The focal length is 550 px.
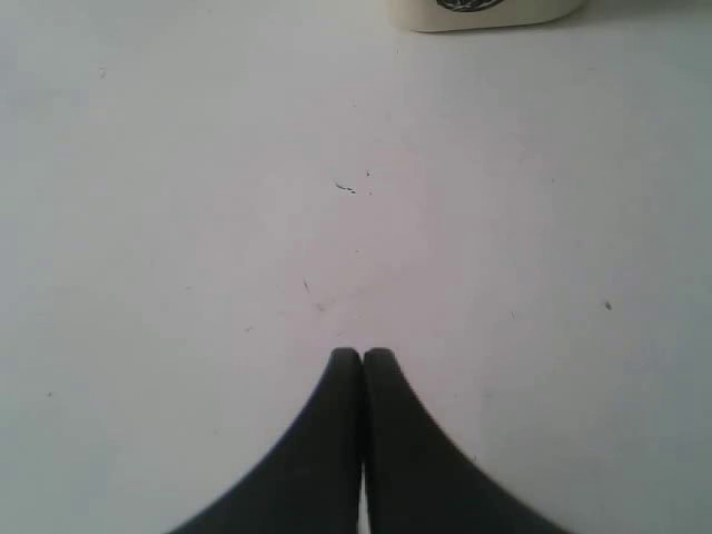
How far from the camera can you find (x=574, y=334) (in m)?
0.23

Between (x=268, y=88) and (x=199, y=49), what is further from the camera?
(x=199, y=49)

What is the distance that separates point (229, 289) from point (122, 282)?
60mm

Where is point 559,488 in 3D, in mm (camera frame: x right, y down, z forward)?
(72, 86, 194)

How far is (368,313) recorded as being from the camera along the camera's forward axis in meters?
0.25

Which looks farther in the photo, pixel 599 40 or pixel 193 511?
pixel 599 40

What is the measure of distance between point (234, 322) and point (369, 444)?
0.18 metres

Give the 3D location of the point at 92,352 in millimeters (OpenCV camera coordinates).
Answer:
(-123, 52, 260)

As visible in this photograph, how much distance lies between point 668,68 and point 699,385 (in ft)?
0.71

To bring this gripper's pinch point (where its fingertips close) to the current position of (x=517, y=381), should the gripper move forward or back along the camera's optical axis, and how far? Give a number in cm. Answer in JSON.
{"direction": "forward", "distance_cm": 10.2}

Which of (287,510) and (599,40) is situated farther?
(599,40)

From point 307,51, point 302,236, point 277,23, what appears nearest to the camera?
point 302,236

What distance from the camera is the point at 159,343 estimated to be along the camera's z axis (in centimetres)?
25.8

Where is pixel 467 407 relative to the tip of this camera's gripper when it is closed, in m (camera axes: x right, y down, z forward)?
(0.043, 0.033, 0.097)

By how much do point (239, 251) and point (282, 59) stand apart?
0.621ft

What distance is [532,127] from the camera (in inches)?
12.72

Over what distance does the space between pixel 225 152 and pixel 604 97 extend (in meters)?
0.23

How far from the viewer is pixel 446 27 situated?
39.2 centimetres

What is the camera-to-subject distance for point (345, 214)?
29.7cm

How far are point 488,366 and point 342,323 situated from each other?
6.7 centimetres

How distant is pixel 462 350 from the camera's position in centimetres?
23.4

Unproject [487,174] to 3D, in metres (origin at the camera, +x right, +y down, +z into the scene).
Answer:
(0.074, -0.038, 0.302)

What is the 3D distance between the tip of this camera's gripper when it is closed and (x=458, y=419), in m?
0.11

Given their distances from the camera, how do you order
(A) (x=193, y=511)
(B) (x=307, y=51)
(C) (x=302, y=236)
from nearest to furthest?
(A) (x=193, y=511) < (C) (x=302, y=236) < (B) (x=307, y=51)

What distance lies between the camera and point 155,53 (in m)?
0.45

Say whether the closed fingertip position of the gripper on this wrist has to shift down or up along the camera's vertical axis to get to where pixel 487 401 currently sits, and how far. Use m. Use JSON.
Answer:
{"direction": "down", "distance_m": 0.031}

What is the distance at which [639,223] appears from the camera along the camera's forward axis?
0.874 feet
